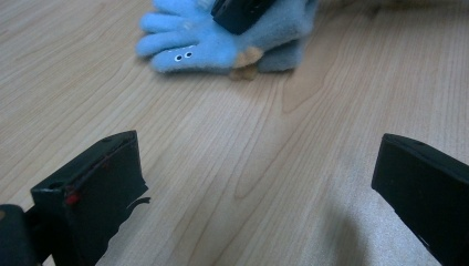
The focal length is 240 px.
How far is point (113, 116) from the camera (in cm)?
15.4
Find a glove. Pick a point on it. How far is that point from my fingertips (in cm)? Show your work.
Where the fingertips would meet: pixel (254, 149), depth ≈ 11.4 cm
Glove: pixel (221, 38), depth ≈ 16.2 cm
Ahead = object depth - fingertip depth = 16.2 - 11.4 = 4.8 cm
Right of the fingertips ≈ -1.8 cm
Down from the fingertips ≈ -7.2 cm
Distance = sqrt(ahead^2 + right^2 + down^2) = sqrt(4.8^2 + (-1.8)^2 + (-7.2)^2) = 8.8 cm
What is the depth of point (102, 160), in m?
0.07
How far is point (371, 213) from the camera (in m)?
0.11
